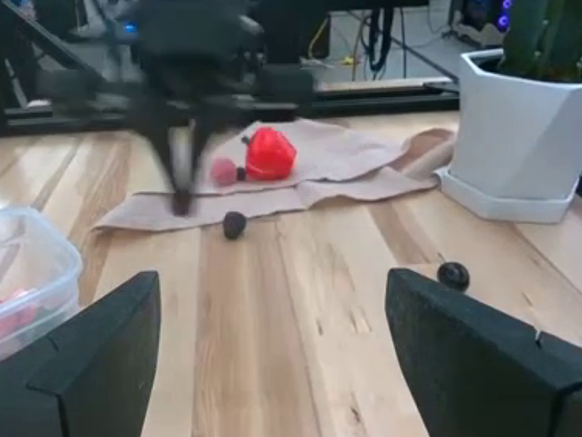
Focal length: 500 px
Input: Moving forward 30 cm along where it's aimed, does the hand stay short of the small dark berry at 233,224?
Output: Yes.
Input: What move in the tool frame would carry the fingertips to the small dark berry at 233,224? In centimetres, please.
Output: 0.4 cm to the left, 13.8 cm down, 35.5 cm forward.
